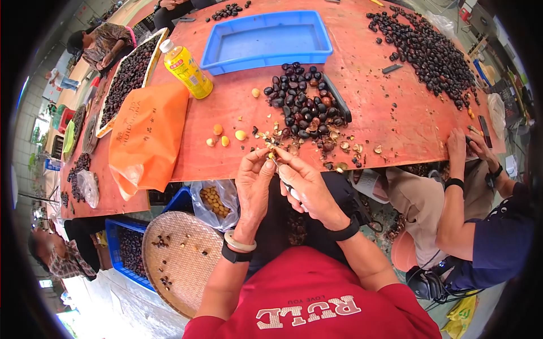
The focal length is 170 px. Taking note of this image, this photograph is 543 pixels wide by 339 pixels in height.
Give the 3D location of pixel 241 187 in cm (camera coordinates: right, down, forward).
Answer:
(-6.0, 3.5, 29.7)

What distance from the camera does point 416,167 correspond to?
66.5cm

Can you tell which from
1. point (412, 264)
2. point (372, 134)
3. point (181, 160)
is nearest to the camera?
point (372, 134)

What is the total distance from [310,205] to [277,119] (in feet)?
0.742

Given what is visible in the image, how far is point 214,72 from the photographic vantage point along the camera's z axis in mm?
430

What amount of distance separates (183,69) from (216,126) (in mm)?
169

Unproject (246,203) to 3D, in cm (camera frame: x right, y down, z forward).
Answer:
(-5.2, 6.3, 29.1)

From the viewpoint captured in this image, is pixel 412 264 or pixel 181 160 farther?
pixel 412 264

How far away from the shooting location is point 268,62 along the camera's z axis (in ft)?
1.349

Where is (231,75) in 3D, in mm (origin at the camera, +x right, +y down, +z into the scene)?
(-131, -269, 448)

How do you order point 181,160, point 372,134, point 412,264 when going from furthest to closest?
point 412,264 > point 181,160 > point 372,134

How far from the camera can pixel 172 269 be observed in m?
0.612

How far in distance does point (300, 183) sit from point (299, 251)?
216 mm

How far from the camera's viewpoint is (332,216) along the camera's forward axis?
0.260m

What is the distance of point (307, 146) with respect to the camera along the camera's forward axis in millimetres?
385

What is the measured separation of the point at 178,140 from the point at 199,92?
0.143 meters

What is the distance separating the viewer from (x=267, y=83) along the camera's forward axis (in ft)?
1.390

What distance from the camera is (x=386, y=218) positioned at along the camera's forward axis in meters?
0.696

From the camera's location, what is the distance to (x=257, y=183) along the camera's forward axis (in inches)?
11.65

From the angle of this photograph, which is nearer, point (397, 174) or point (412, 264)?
point (397, 174)

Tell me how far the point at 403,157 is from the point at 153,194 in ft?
2.966

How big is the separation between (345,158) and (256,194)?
8.41 inches
